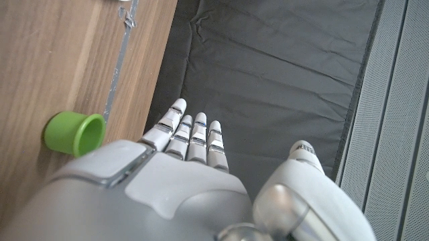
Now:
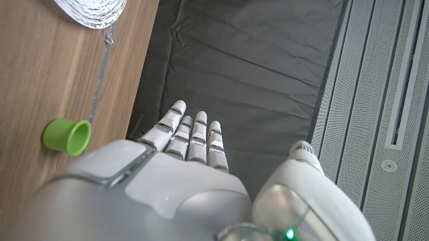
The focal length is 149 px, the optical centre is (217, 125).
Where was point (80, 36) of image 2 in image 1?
[96, 7]
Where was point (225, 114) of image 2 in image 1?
[248, 115]
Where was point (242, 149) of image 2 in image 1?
[267, 154]
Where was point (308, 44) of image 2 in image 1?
[341, 37]
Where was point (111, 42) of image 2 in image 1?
[131, 25]
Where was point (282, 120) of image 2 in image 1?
[311, 122]
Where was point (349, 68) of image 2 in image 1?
[380, 66]
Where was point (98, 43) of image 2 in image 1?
[117, 24]
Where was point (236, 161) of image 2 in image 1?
[259, 166]
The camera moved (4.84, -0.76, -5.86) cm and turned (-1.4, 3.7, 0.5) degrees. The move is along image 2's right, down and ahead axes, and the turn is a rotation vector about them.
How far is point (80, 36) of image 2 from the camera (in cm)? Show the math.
In image 1: (96, 7)
Lens distortion: small, but non-square pixels can throw off triangulation
Depth by eye ~ 21.7 cm
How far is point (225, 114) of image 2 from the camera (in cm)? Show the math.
In image 1: (248, 115)
Lens distortion: small
With the camera's turn undone = (248, 115) rotated by (1.4, -3.7, -0.5) degrees = (238, 111)
Parallax in x = 238 - 225 = 13 px
Pixels from centre = 238 - 217 = 21 px
Depth = (focal length * move right - pixels from centre * move ahead) / parallax = (149 * 4.84 - 21 * (-5.86)) / 13 = (721.16 - (-123.06)) / 13 = 844.22 / 13 = 64.9 cm
